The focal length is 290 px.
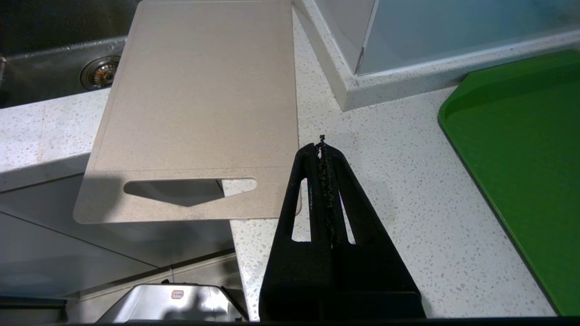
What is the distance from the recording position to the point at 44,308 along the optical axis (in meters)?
0.84

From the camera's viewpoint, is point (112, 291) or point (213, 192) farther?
point (112, 291)

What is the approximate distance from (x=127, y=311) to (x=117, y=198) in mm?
590

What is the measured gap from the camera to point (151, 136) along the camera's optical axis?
1.175ft

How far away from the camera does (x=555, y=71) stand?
1.294 ft

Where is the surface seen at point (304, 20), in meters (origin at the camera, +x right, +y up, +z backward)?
(0.023, 0.218, -0.442)

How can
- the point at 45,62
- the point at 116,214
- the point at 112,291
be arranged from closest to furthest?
1. the point at 116,214
2. the point at 45,62
3. the point at 112,291

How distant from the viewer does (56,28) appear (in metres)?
0.67

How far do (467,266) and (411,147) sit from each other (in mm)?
145

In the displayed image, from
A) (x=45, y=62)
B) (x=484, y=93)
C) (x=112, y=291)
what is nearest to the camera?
(x=484, y=93)

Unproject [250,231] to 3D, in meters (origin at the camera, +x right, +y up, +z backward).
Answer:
(-0.040, -0.068, -0.300)

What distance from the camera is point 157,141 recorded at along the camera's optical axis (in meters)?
0.35

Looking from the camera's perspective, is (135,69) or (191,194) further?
(135,69)

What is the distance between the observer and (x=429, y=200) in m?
0.33

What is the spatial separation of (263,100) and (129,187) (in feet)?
0.63

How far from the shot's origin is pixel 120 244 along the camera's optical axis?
0.66m

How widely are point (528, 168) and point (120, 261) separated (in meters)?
0.88

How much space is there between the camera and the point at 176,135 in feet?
1.18

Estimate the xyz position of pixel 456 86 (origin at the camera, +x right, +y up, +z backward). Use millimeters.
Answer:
(233, 109, -405)

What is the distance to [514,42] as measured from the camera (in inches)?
15.10

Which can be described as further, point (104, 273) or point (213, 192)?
point (104, 273)

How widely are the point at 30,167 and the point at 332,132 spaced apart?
366 millimetres

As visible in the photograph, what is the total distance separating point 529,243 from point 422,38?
0.25 meters
